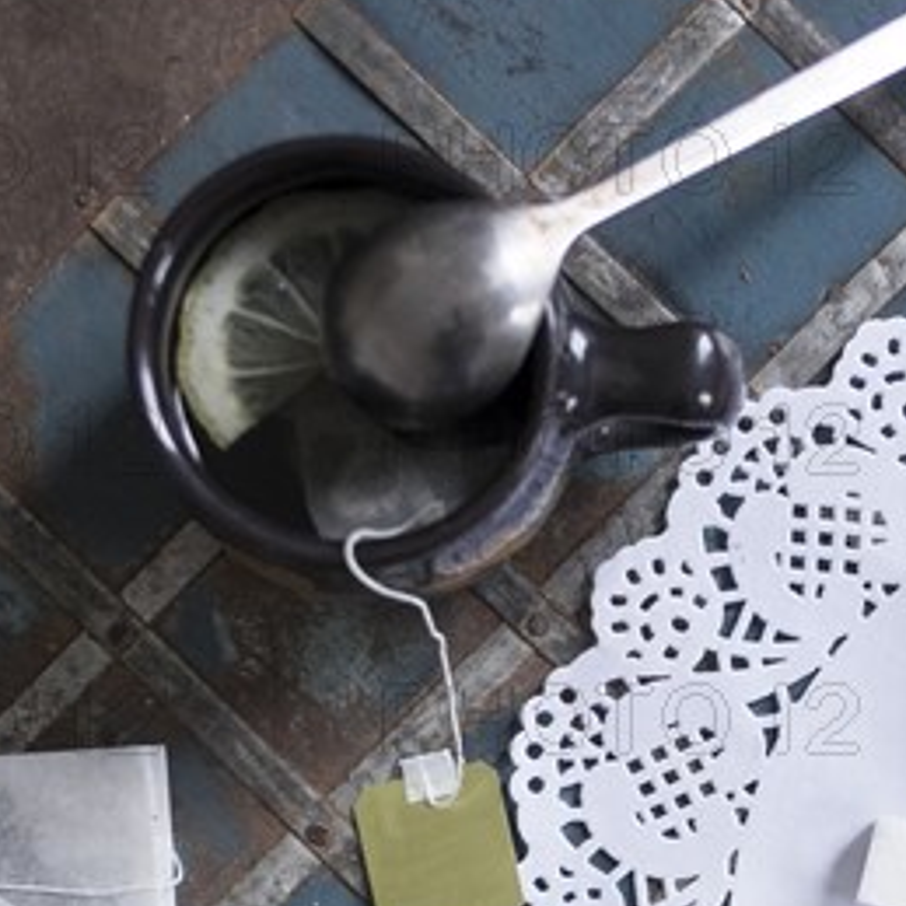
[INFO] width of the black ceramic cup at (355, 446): 2.9 inches
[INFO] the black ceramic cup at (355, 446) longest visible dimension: 4.3 inches
